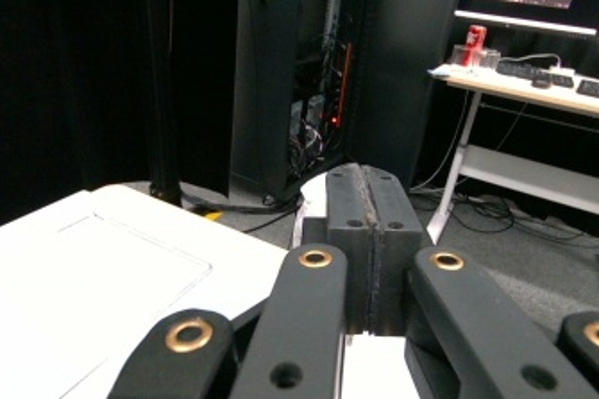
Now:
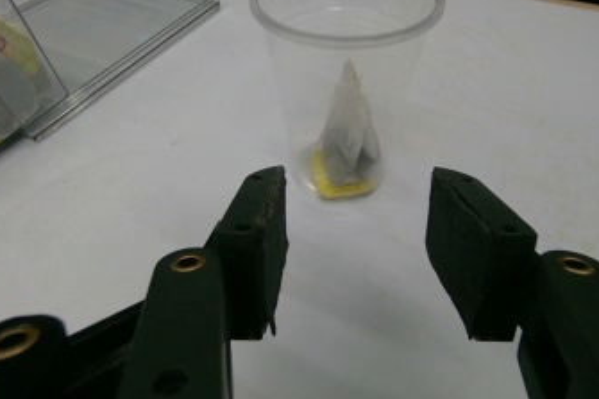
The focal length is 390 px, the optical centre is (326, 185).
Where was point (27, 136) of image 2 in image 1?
out of view
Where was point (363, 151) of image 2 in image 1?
out of view
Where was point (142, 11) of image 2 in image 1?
hidden
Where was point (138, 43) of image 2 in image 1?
out of view
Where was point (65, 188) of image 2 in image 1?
out of view
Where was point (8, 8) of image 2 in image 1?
out of view
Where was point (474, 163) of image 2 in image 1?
out of view
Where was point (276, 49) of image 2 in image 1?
out of view
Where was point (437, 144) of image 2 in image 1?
out of view
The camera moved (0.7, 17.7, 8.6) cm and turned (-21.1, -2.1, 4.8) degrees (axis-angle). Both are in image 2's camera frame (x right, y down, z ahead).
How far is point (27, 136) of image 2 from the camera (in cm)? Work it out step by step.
In image 1: out of view, so can't triangulate
Depth: about 22.8 cm
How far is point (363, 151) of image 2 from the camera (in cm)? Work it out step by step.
In image 1: out of view, so can't triangulate
Depth: about 18.5 cm
